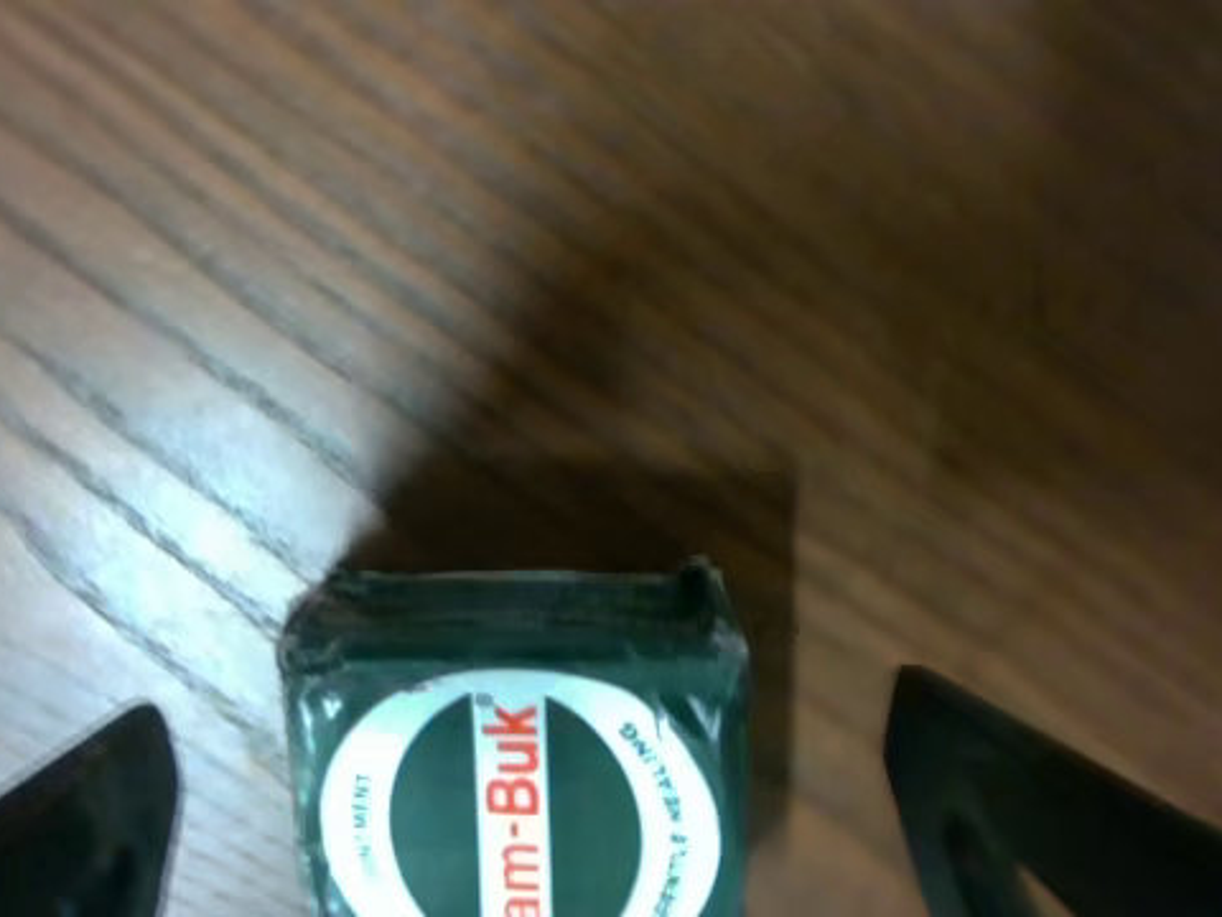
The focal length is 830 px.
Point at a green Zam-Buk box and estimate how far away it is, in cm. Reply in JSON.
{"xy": [518, 701], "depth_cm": 10.7}
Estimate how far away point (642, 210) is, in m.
0.114
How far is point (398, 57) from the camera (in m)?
0.111
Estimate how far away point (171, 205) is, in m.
0.118
